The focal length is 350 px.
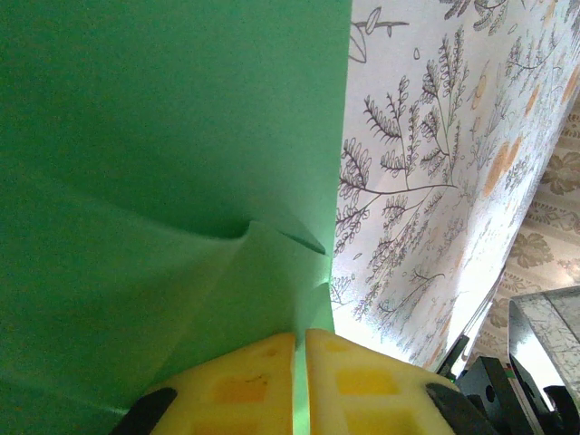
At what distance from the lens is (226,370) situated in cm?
7.1

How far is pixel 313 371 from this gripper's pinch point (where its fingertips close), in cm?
2.5

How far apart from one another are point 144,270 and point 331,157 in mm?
46

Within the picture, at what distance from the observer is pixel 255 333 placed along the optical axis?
82 millimetres

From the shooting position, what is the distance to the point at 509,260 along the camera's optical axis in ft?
2.04

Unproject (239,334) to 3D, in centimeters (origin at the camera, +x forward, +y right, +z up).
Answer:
(7.8, -1.2, -2.6)

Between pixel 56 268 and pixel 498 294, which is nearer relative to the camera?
pixel 56 268

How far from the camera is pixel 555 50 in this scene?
0.24 m

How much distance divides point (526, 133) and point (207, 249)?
299mm

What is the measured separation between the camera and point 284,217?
0.247 ft

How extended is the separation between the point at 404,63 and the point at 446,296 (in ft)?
0.73

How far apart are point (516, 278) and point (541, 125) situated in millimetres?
401

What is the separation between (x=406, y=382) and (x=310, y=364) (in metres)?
0.02

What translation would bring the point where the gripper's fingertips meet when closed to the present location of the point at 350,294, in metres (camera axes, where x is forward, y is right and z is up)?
(0.028, 0.018, 0.008)

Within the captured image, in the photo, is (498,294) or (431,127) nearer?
(431,127)

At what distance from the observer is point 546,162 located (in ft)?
1.55

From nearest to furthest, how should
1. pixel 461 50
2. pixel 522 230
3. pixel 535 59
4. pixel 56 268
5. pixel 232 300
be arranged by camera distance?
pixel 56 268, pixel 232 300, pixel 461 50, pixel 535 59, pixel 522 230

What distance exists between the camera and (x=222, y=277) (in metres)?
0.07

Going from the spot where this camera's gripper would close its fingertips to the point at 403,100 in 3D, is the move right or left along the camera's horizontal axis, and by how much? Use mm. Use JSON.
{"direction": "right", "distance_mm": 29}

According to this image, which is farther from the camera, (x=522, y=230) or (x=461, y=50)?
(x=522, y=230)

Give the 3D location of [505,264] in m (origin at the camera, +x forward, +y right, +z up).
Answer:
(0.625, 0.379, -0.082)

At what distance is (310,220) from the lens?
0.08 metres

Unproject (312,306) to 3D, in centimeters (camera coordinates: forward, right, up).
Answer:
(9.6, 0.5, -2.4)

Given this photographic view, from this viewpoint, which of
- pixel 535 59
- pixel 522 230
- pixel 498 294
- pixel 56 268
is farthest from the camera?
pixel 498 294

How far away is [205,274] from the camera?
0.06m

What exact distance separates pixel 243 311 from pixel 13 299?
42 millimetres

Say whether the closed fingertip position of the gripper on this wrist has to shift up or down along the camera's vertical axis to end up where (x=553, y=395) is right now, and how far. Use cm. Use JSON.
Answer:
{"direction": "down", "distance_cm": 2.1}
